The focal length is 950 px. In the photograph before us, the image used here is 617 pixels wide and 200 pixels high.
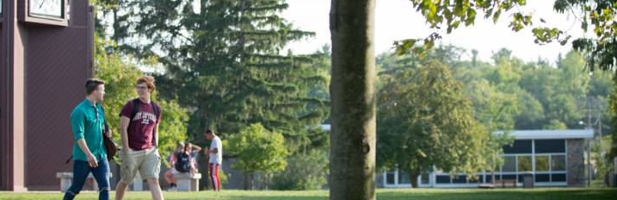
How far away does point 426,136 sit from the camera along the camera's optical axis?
4845 cm

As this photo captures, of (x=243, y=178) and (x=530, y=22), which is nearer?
(x=530, y=22)

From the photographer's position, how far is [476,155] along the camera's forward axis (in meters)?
49.6

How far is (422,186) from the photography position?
221ft

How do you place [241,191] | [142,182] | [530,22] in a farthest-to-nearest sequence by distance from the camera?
[142,182] > [241,191] > [530,22]

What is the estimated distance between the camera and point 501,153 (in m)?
67.9

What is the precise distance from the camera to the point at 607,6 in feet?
68.8

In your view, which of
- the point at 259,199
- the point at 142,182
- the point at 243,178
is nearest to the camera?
the point at 259,199

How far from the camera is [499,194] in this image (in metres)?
24.6

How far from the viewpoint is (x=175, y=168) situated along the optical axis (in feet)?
91.1

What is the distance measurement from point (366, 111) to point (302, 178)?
48260mm

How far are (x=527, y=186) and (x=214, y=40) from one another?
19.7 metres

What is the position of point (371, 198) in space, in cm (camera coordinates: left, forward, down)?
(-50, 756, 78)

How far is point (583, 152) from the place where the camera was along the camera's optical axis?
67084mm

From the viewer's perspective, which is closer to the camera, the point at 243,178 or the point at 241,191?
the point at 241,191

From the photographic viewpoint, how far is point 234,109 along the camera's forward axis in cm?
5085

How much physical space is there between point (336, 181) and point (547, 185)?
62.5m

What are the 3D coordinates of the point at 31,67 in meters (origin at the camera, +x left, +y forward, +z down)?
(6.86, 23.38, -0.80)

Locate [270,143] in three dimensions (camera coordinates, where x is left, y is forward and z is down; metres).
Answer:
(1.76, 44.25, 2.02)

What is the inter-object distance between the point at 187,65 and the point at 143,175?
135 feet

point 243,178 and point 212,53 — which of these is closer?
point 212,53

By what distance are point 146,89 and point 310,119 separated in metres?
42.2

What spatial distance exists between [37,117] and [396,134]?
89.2 feet
